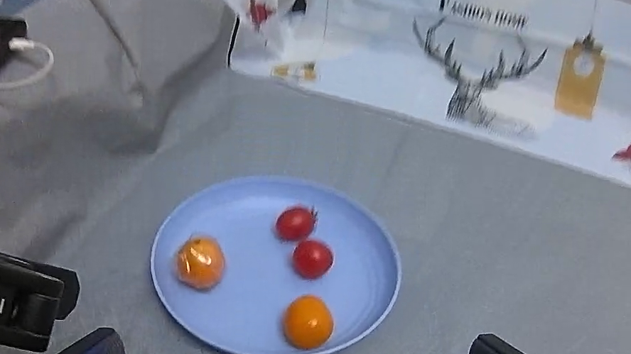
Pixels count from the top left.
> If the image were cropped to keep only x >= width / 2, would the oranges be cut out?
yes
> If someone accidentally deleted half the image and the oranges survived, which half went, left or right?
right
